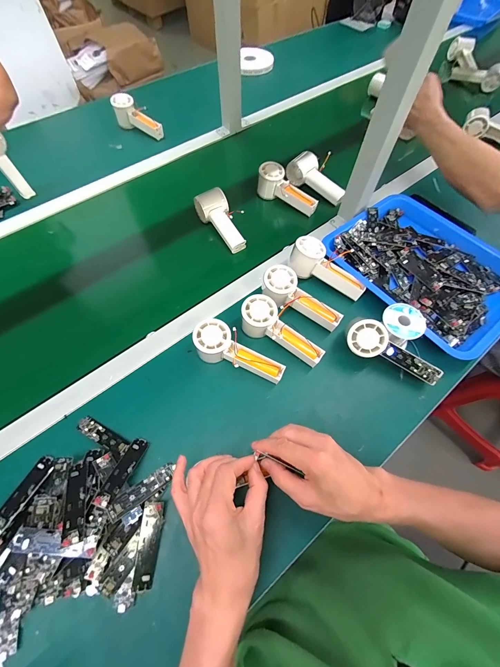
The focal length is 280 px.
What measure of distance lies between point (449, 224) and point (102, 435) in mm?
750

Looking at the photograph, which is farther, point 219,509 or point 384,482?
point 384,482

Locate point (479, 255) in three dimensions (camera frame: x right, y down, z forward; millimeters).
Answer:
(457, -155, 551)

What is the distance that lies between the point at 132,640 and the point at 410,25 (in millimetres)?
817

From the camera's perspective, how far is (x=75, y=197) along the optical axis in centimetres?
71.4

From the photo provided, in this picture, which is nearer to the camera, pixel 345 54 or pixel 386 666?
pixel 386 666

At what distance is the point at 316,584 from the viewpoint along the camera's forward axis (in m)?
0.347

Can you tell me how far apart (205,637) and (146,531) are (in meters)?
0.135

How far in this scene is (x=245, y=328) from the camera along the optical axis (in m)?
0.477

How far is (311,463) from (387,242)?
0.467 metres

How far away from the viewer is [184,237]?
41.53 inches

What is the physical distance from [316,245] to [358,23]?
1.469 m

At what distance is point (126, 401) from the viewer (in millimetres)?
437

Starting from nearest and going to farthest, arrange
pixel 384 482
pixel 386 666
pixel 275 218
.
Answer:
1. pixel 386 666
2. pixel 384 482
3. pixel 275 218

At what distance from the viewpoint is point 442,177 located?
67.1cm

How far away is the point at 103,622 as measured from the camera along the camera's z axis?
31.5 centimetres

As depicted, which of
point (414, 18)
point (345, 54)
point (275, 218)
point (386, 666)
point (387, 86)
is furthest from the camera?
point (345, 54)

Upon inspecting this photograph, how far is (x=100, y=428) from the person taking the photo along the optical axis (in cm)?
41.5

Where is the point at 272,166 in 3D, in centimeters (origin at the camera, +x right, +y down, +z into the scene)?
(5.1, -37.9, 62.8)

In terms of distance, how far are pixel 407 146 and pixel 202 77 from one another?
64.1 centimetres

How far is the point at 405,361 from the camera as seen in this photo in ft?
1.406

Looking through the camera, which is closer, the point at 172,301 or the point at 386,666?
the point at 386,666

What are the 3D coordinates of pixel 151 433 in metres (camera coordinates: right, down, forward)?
(-0.148, 0.149, 0.413)
